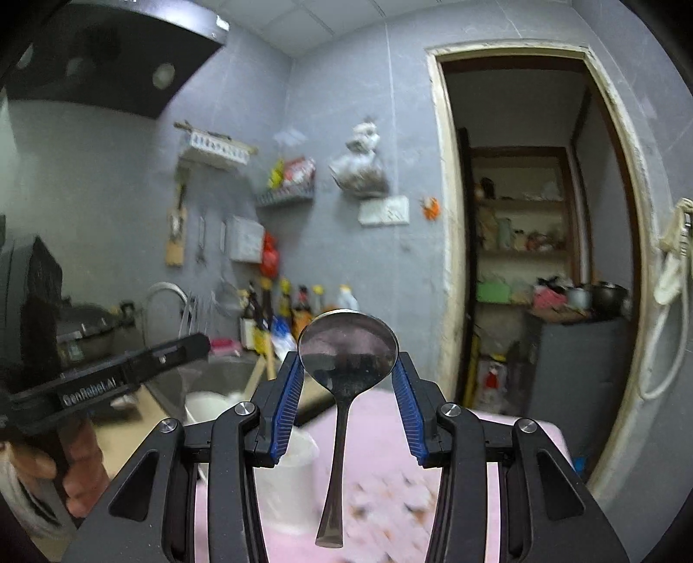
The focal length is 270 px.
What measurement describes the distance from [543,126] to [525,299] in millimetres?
1394

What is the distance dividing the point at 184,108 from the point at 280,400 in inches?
43.59

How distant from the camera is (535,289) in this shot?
4.911ft

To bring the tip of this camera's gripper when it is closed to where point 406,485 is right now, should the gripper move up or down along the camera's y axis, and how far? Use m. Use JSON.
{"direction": "down", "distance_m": 0.233}

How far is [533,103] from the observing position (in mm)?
1203

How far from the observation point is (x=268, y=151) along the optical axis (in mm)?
1082

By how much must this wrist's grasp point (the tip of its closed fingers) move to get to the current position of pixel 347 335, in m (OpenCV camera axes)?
(0.000, -0.017, -0.017)

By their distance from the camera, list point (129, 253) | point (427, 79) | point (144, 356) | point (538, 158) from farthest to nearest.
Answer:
1. point (538, 158)
2. point (427, 79)
3. point (129, 253)
4. point (144, 356)

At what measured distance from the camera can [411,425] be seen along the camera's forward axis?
80 millimetres

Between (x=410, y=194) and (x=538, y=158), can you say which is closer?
(x=410, y=194)

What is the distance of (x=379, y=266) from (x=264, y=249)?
0.47m

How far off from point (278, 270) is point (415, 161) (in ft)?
2.26

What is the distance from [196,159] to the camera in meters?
0.77

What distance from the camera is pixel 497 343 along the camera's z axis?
1722 mm

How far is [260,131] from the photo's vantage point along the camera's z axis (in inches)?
40.23

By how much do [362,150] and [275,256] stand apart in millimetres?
530

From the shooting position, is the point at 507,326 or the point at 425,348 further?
the point at 507,326

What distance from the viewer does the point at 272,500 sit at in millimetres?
190

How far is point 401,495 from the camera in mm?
265

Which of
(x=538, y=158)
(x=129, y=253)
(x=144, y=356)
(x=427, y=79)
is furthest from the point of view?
(x=538, y=158)

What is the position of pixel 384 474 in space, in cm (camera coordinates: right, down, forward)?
(5.9, 26.8, 31.5)

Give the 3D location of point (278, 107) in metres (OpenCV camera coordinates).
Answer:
(-0.326, -0.918, 1.087)

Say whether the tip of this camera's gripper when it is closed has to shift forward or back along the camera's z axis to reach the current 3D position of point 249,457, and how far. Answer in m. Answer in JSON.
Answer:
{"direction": "back", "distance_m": 0.066}

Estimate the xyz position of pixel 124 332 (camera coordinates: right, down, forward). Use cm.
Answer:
(-67.9, 13.5, 61.4)

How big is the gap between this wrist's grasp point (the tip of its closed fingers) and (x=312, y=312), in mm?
866

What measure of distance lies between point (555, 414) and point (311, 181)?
4.748 feet
